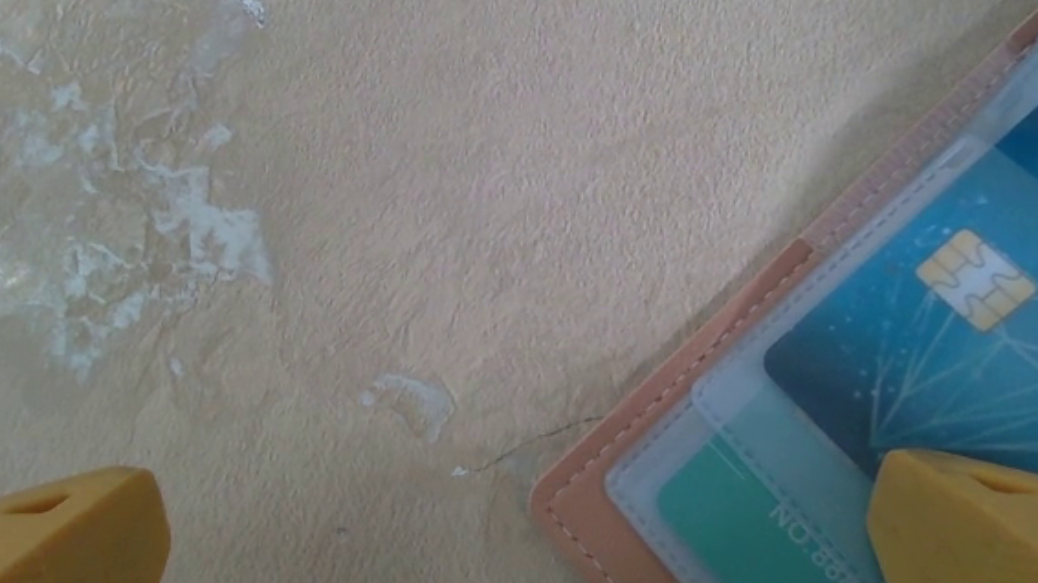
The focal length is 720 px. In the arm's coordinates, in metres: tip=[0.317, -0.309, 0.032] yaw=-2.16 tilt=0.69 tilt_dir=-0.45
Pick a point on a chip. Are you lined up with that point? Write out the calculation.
Chip: at (978, 281)
Spot straight below the gripper: (521, 476)
Error right in the picture ≈ 0.062 m
Error up in the picture ≈ 0.027 m
Picture right, in the arm's axes = (cos(yaw), sin(yaw)) = (cos(-2.16), sin(-2.16)) = (-0.556, -0.831)
Picture up, in the arm's axes = (-sin(yaw), cos(yaw)) = (0.831, -0.556)
Move = error right × picture right + error up × picture up = 0.062 × (-0.556, -0.831) + 0.027 × (0.831, -0.556) = (-0.012, -0.067) m
New position = tip + move = (0.317, -0.309) + (-0.012, -0.067) = (0.305, -0.376) m
Distance to move = √((-0.012)² + (-0.067)²) = 0.068 m
Lined up (within 0.02 m)? 0.068 ≥ 0.02, so no
